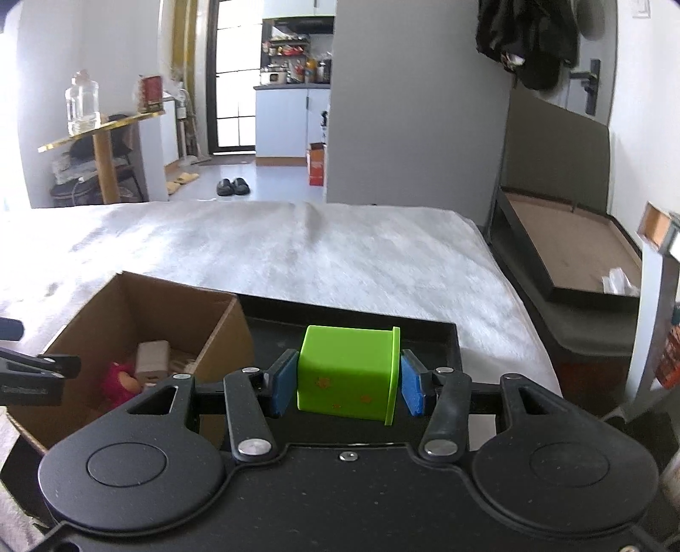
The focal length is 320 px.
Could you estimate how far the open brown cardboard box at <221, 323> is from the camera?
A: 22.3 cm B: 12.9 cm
A
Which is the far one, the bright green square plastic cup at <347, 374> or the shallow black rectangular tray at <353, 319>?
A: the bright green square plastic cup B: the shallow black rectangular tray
B
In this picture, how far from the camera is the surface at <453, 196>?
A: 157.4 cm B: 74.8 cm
A
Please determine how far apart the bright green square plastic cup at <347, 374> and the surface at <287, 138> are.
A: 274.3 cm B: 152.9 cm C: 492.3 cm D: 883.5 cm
A
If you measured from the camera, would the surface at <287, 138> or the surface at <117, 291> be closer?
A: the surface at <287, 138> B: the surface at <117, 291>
B
